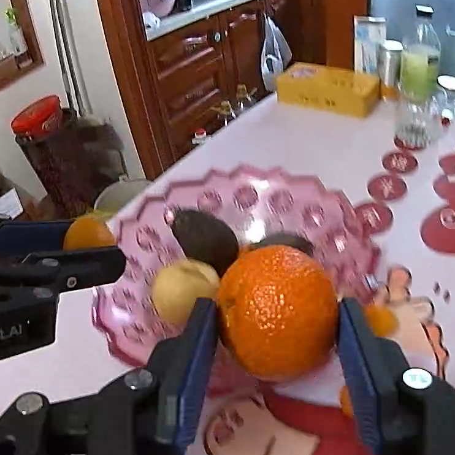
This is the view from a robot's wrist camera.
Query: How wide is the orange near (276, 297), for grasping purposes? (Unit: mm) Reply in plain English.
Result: 36 mm wide.
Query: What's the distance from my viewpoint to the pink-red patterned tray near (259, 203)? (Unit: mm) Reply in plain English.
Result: The depth is 436 mm.
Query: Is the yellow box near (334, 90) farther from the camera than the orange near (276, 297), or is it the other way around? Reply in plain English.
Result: The yellow box is the more distant one.
